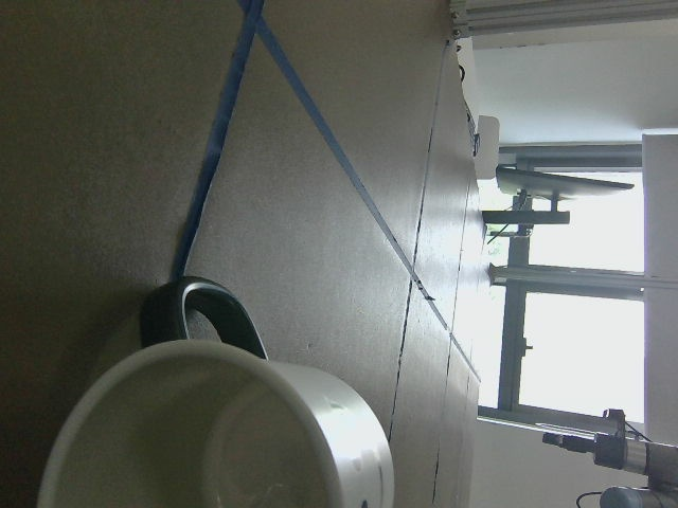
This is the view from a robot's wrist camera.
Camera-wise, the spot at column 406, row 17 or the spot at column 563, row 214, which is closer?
spot at column 406, row 17
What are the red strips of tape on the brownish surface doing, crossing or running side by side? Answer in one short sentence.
The strips are blue, not red, and they cross near the top of the photo.
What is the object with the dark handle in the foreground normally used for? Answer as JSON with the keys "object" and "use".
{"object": "mug", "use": "holding drinks such as coffee or tea"}
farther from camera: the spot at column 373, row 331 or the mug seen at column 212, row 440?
spot at column 373, row 331
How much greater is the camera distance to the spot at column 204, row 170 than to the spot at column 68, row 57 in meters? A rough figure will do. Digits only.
0.07
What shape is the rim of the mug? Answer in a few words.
Round, like a circle
